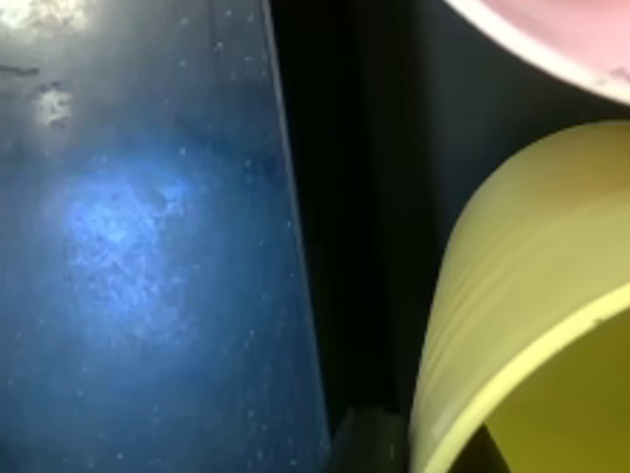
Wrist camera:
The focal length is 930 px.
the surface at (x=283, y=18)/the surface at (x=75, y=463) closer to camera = The surface at (x=283, y=18).
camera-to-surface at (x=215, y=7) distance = 164 mm.
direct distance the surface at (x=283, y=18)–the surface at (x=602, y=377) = 84 mm.
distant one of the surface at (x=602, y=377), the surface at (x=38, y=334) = The surface at (x=38, y=334).
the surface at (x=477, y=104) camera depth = 165 mm.
